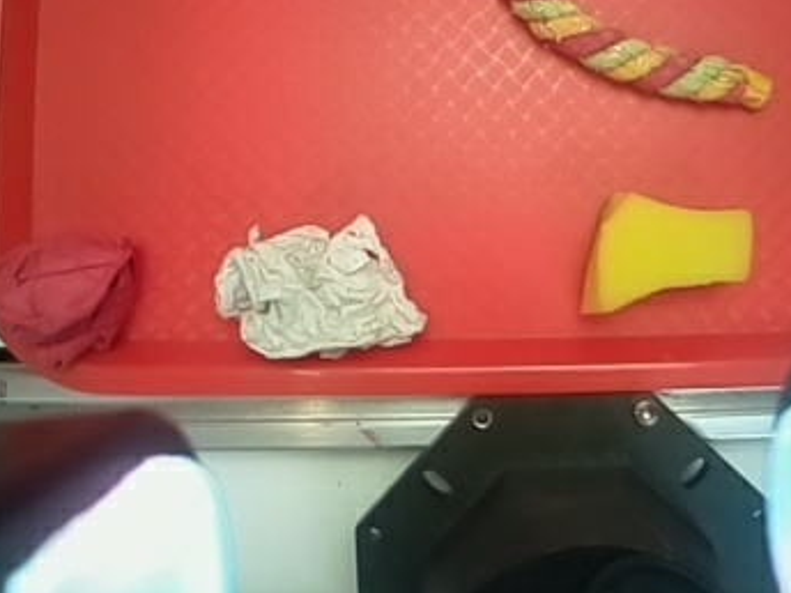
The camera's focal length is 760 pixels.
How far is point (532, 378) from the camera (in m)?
0.27
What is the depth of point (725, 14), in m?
0.29
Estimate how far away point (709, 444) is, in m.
0.27
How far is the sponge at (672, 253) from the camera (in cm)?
26.0
